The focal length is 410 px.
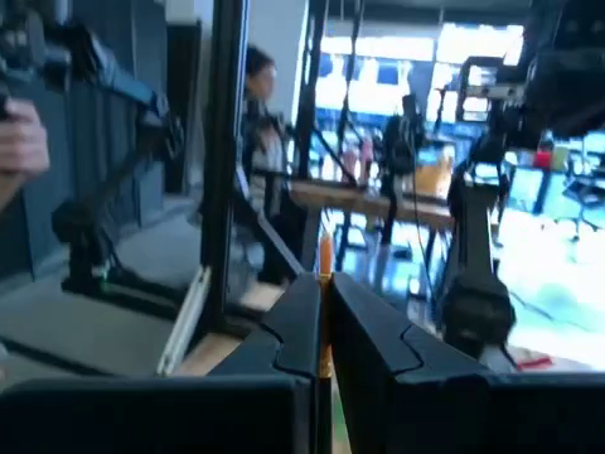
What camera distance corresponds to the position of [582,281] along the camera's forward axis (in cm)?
321.1

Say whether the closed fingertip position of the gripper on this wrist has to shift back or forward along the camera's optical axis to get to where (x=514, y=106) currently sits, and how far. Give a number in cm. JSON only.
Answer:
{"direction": "forward", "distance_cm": 20.4}

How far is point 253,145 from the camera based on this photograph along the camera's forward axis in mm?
1826

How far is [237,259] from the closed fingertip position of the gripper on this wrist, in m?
0.53

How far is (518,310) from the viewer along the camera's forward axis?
2.66 m

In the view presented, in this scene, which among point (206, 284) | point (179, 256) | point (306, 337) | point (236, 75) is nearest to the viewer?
point (306, 337)

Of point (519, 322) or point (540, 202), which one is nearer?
point (519, 322)

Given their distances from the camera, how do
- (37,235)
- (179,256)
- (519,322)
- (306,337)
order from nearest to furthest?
(306,337), (37,235), (519,322), (179,256)

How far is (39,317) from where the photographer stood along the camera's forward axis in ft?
6.59

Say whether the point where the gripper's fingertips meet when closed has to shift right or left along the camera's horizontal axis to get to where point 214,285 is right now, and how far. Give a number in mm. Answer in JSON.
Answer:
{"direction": "left", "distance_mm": 137}

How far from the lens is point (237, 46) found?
1.635ft

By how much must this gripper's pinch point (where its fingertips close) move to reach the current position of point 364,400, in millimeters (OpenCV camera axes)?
(4, 15, -34)

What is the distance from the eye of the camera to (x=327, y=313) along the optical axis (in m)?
0.09

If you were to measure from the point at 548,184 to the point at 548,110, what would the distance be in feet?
14.04

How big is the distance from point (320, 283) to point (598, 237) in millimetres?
4739

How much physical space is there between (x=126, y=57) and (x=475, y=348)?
120.73 inches

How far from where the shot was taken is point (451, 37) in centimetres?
352.8

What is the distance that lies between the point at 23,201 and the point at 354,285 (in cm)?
265.1

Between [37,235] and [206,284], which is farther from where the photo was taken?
[37,235]

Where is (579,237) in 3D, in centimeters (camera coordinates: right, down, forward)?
(271.3, 10.5, 405.9)

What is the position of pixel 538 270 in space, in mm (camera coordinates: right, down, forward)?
(1890, 348, 3313)

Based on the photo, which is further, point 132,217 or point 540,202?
point 540,202

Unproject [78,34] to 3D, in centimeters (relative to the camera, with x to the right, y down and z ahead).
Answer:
(-27.7, -23.8, 49.3)

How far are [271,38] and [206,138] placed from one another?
10.471 ft

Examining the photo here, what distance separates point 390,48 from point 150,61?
6.570 ft

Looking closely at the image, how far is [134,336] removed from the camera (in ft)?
2.02

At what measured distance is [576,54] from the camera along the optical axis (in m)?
0.29
